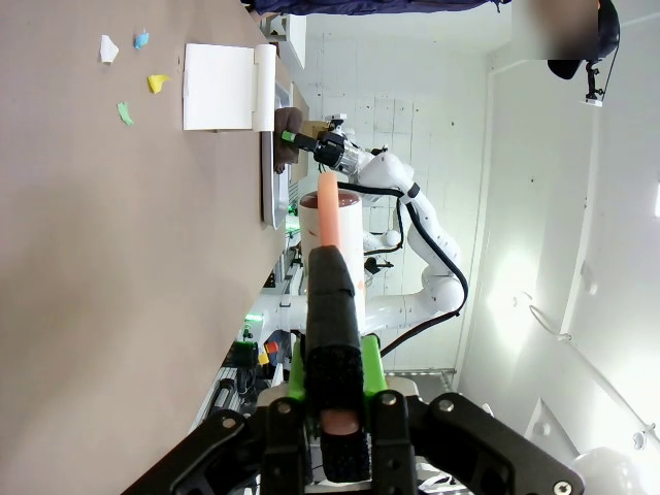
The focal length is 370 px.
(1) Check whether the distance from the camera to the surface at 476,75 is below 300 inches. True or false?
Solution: true
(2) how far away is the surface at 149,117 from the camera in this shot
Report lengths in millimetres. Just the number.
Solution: 291
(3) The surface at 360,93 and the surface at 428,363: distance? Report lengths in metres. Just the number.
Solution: 3.400
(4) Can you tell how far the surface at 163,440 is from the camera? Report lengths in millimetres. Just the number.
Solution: 331
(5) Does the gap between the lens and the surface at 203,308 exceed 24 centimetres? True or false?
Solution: true
